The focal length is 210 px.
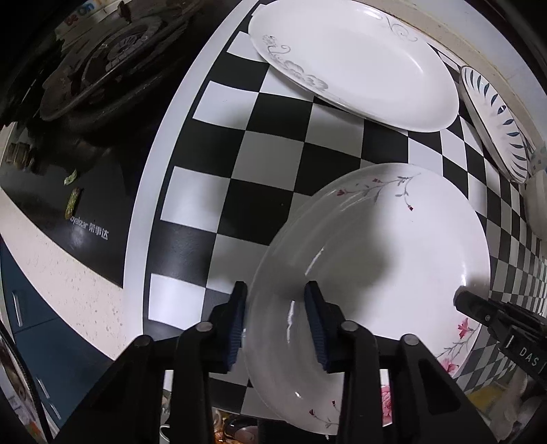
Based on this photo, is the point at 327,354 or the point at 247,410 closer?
the point at 327,354

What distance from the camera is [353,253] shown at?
117 mm

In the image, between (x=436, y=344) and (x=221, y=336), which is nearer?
(x=221, y=336)

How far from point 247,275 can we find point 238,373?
0.236 ft

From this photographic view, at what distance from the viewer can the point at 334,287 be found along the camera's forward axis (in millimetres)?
117

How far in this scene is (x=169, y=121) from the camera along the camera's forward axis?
11.9cm

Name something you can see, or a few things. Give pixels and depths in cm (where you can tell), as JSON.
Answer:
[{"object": "grey-flowered plate", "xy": [352, 61]}, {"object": "pink-flowered plate", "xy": [392, 259], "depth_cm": 11.7}, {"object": "black stove", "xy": [102, 75]}]

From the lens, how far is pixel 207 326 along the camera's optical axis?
7.6 centimetres

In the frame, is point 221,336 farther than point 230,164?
No

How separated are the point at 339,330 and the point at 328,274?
0.05m

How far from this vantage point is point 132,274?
11.8cm

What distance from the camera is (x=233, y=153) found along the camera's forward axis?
0.12 m

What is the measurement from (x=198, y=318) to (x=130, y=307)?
0.06 m

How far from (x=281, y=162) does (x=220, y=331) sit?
97 millimetres

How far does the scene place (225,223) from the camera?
12.0 cm

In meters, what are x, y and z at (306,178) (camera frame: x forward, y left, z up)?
(0.120, -0.020, 0.031)

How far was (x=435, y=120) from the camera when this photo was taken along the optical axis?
0.10 m

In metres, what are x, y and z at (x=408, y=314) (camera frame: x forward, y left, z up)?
(0.117, -0.096, -0.059)
